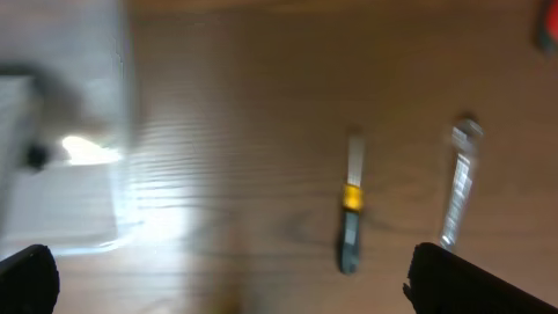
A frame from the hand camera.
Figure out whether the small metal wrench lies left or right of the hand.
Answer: right
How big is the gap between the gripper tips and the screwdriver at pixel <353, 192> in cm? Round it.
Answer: 27
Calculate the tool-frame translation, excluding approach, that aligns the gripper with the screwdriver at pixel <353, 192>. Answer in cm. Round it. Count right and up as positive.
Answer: [12, -12]
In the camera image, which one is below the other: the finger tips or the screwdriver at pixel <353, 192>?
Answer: the finger tips
